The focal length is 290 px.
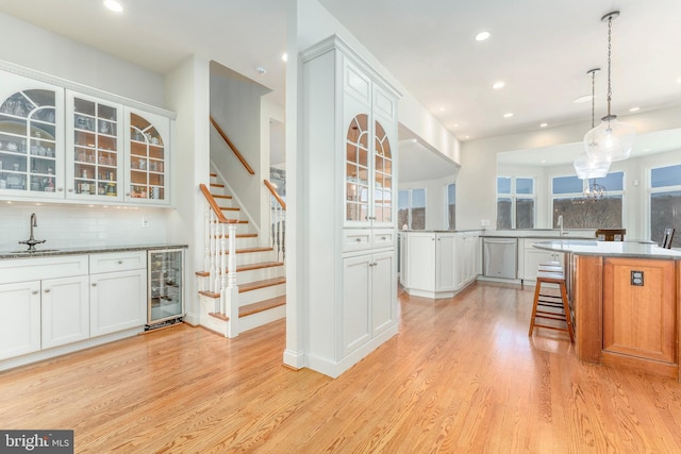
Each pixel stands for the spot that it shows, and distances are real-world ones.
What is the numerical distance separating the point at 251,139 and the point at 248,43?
1.54 m

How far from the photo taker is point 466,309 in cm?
393

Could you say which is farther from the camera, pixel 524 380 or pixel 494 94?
pixel 494 94

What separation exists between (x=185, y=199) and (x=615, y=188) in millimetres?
8572

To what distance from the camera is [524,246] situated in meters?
5.59

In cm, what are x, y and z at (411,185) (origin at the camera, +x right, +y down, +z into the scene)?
(225, -132, 921)

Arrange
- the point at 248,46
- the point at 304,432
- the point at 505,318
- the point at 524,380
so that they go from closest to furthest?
the point at 304,432 < the point at 524,380 < the point at 248,46 < the point at 505,318

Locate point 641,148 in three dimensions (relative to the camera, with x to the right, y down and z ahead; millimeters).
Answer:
(5787, -1516, 5578)

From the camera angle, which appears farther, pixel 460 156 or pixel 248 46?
pixel 460 156

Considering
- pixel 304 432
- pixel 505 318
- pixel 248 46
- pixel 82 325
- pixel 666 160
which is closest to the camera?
pixel 304 432

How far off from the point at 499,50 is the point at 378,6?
151 centimetres

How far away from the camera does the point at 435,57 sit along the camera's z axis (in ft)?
10.7

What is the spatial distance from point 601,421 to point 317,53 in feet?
9.95

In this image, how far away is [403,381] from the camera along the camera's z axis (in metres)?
2.13

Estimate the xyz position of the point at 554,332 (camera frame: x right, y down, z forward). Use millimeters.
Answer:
(2308, 1134, 3119)

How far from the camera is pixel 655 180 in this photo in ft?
19.5

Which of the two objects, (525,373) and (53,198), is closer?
(525,373)

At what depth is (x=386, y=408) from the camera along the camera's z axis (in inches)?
71.0

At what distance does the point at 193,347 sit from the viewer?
2.69 m

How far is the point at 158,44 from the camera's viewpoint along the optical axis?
3.01 m

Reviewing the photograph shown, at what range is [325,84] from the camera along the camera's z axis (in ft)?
7.30

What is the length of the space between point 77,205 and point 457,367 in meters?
3.96

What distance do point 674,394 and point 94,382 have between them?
4017 millimetres
